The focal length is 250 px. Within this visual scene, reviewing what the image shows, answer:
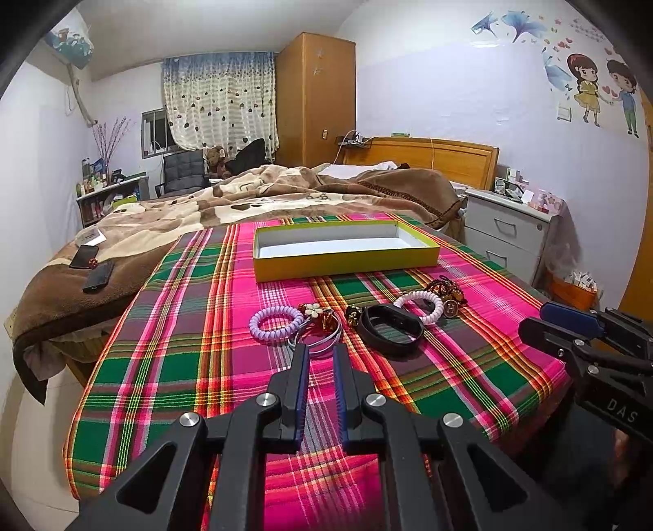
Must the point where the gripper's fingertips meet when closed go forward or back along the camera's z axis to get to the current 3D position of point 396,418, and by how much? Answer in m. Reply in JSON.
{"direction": "back", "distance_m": 0.063}

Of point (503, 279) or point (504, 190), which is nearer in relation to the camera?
point (503, 279)

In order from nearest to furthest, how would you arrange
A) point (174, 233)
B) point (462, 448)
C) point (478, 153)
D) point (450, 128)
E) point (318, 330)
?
point (462, 448) → point (318, 330) → point (174, 233) → point (478, 153) → point (450, 128)

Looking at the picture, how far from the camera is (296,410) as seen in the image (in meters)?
0.07

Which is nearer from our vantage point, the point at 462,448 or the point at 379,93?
the point at 462,448

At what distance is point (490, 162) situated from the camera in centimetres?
104.4

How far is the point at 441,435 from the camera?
60 mm

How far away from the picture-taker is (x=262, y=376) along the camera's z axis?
7.43 inches

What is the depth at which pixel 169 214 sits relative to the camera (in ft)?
2.96

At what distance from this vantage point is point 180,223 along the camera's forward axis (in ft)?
2.58

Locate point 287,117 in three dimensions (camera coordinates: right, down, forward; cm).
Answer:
(-37.1, -170.2, 211.8)

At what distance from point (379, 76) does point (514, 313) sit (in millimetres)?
2303

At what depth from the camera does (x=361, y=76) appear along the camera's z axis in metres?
1.76

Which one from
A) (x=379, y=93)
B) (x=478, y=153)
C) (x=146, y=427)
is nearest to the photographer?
(x=146, y=427)

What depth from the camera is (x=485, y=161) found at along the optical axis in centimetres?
106.4

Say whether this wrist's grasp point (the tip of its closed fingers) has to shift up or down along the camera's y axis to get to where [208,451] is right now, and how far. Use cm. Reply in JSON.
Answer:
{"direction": "down", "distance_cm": 1.8}

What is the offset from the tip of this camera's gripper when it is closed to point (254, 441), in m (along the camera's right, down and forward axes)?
(-0.019, 0.008, -0.073)

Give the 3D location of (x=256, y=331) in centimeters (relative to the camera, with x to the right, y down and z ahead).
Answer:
(-6.4, 4.3, 22.9)

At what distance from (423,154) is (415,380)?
170.3 cm

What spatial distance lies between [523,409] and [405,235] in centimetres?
38.0

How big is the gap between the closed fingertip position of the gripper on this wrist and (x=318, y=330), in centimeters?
11.4

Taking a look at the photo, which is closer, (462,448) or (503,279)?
(462,448)

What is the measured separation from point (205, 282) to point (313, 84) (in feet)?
7.44

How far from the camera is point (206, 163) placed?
2217mm

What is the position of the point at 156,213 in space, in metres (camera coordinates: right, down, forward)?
(-0.757, -0.327, 0.920)

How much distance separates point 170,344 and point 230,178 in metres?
1.57

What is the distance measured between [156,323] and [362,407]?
260mm
